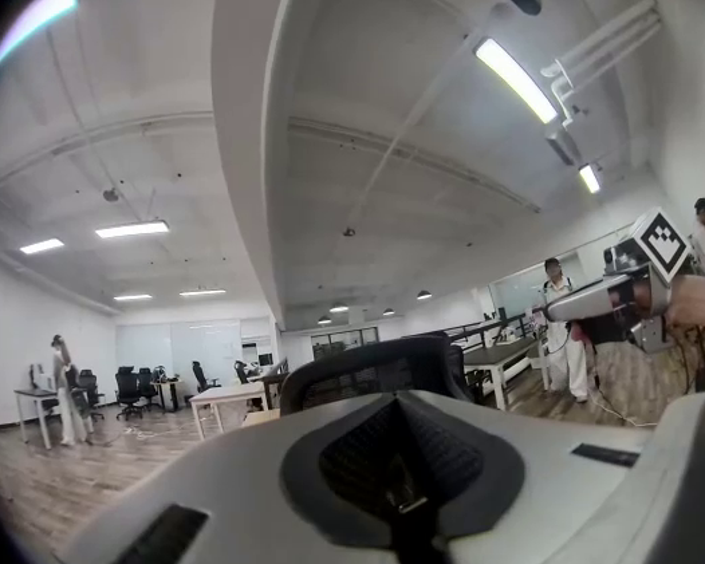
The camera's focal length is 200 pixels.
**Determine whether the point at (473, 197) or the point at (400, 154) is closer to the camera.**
point at (400, 154)

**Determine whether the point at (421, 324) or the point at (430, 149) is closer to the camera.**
point at (430, 149)

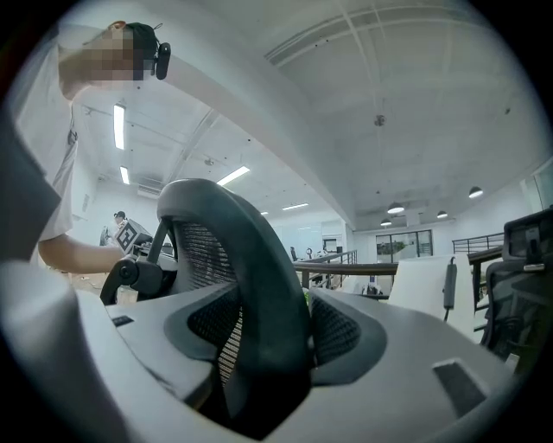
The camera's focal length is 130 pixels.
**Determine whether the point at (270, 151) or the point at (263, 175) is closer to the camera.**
point at (270, 151)

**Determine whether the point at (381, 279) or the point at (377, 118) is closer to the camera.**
point at (377, 118)

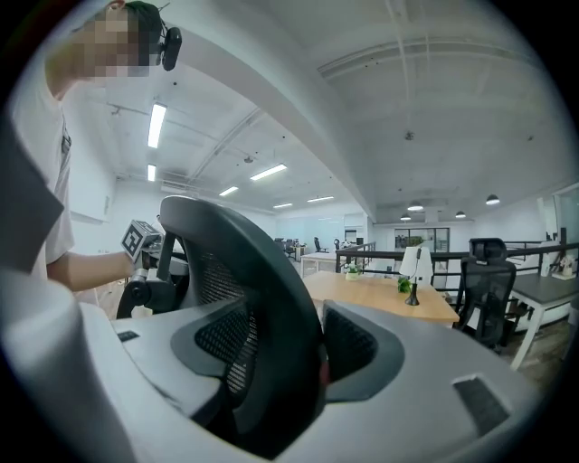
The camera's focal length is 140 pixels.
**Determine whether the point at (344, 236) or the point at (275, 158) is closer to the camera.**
point at (275, 158)

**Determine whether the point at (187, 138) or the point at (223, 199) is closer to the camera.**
point at (187, 138)

